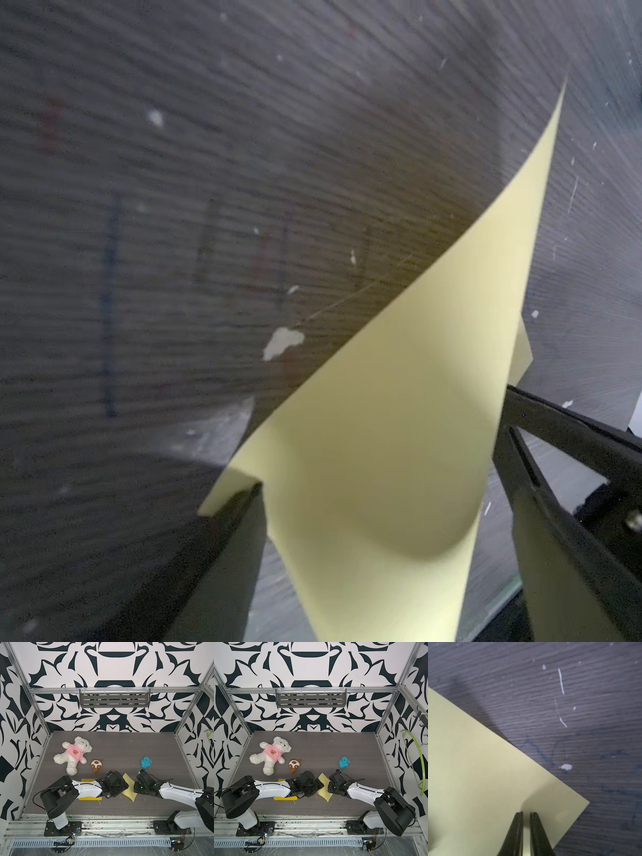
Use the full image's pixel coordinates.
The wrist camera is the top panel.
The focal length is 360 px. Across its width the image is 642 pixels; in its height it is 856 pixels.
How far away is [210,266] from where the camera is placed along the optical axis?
79 millimetres

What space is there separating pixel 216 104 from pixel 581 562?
0.107 m

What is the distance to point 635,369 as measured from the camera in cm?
34.2

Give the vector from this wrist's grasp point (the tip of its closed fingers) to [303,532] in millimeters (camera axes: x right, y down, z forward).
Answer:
(-21, 8, 10)

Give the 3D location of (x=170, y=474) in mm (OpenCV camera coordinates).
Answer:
(-33, 32, 89)

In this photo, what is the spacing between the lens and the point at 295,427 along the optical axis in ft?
0.328

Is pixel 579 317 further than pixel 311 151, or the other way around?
pixel 579 317

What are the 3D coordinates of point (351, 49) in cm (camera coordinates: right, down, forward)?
(0.7, -5.7, 7.9)

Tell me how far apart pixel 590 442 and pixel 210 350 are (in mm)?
126

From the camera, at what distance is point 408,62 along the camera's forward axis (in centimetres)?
8.7

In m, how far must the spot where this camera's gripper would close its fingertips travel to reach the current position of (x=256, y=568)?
0.038

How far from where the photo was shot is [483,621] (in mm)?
276

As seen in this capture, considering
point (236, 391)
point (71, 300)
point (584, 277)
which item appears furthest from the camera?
point (584, 277)

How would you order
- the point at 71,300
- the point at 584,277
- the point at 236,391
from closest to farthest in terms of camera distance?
the point at 71,300, the point at 236,391, the point at 584,277

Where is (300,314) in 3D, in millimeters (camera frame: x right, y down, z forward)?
(-4, -2, 94)

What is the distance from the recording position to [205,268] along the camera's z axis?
0.078 meters

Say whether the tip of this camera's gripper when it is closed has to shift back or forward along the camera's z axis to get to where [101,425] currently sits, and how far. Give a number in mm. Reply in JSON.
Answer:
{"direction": "back", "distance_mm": 17}

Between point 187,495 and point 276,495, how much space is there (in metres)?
0.022

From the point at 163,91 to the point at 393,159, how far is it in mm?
54

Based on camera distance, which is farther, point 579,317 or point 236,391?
point 579,317

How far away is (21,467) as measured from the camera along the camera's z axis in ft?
0.241

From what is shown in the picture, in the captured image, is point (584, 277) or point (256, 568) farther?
point (584, 277)

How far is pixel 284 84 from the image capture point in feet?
0.243

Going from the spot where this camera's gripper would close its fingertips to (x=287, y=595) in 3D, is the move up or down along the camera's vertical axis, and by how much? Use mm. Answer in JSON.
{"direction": "down", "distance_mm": 38}

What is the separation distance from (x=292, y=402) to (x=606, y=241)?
8.46 inches

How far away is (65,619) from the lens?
0.285ft

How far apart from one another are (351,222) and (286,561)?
93 mm
